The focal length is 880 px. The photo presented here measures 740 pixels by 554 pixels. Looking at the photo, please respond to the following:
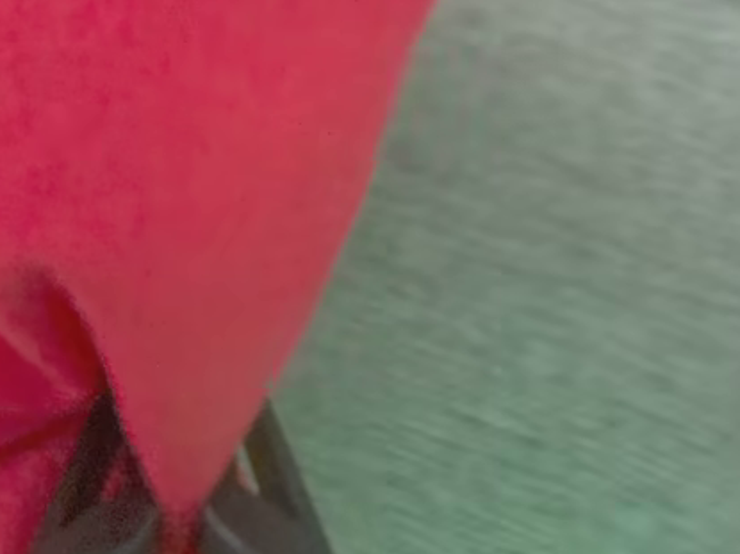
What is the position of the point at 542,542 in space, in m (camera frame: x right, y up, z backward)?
(0.022, -0.036, -0.128)

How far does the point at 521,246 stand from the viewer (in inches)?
4.90

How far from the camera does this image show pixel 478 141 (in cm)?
12.2

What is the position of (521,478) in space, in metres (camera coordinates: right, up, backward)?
(0.019, -0.027, -0.127)

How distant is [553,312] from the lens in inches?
4.95

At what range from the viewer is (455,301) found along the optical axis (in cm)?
12.4

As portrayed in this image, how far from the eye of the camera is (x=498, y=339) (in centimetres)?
12.5

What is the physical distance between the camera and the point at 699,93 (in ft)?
0.412

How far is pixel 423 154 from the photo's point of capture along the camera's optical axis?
0.399 ft

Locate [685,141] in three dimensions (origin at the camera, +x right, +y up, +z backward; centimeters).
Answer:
(4.0, 1.8, -12.6)

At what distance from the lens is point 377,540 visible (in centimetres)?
12.6

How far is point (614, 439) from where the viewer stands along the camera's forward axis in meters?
0.128
